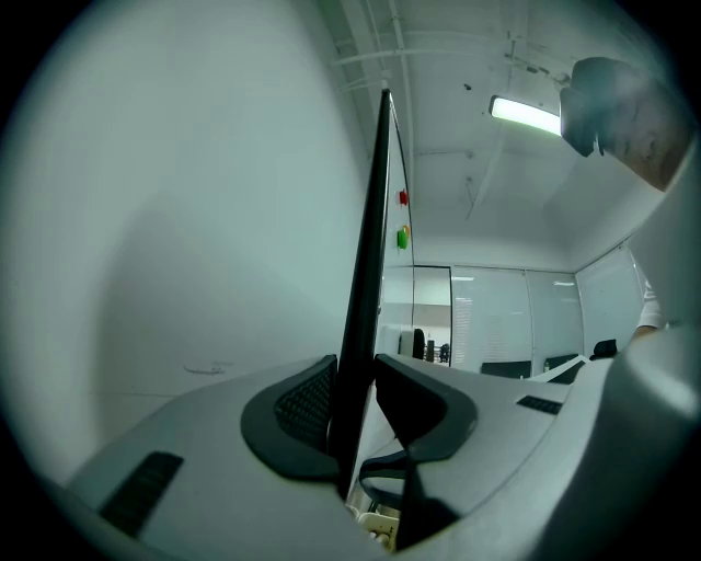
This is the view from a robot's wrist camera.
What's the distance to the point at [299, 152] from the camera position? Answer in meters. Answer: 0.69 m
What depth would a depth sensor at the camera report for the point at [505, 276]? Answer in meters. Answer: 2.01 m
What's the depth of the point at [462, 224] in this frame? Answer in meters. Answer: 2.47 m
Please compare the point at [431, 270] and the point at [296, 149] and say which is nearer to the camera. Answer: The point at [296, 149]
